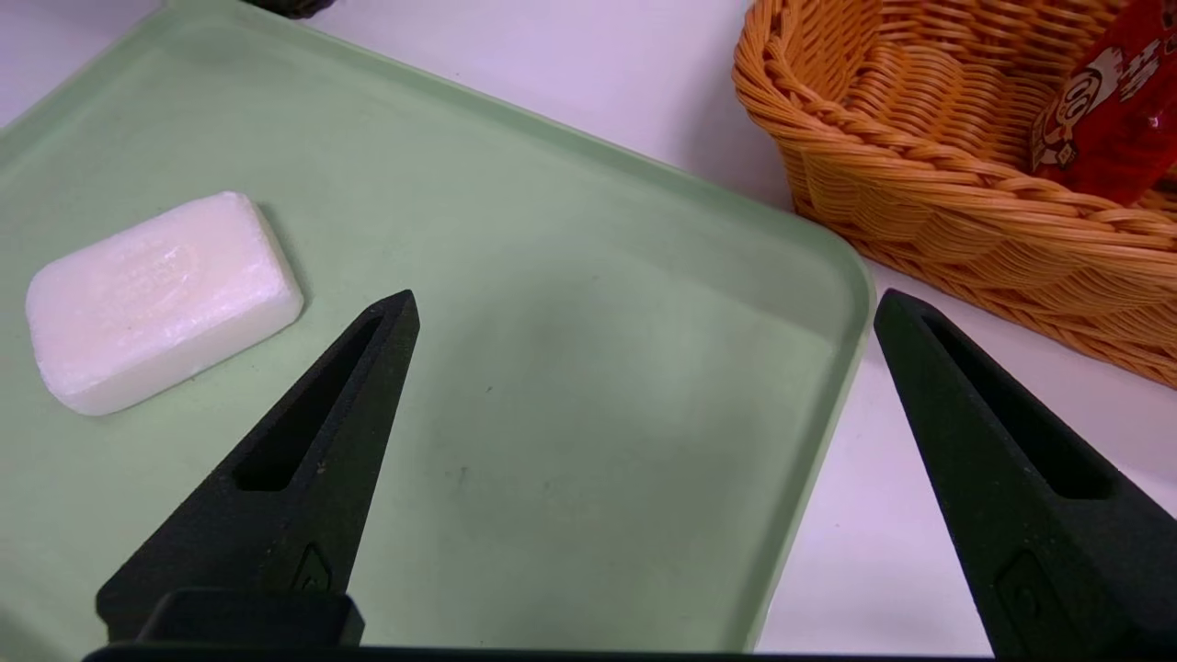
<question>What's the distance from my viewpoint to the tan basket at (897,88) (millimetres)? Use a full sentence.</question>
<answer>Relative to the camera, the tan basket at (897,88) sits at a depth of 280 millimetres.</answer>
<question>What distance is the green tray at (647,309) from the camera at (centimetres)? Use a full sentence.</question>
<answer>The green tray at (647,309) appears at a camera distance of 24.1 centimetres.</answer>
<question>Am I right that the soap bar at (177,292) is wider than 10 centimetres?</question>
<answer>no</answer>
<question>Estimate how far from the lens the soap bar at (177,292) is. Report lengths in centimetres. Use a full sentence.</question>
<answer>The distance between the lens and the soap bar at (177,292) is 21.5 centimetres.</answer>
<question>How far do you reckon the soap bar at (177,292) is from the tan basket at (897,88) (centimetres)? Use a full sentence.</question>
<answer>The soap bar at (177,292) and the tan basket at (897,88) sit about 31.8 centimetres from each other.</answer>
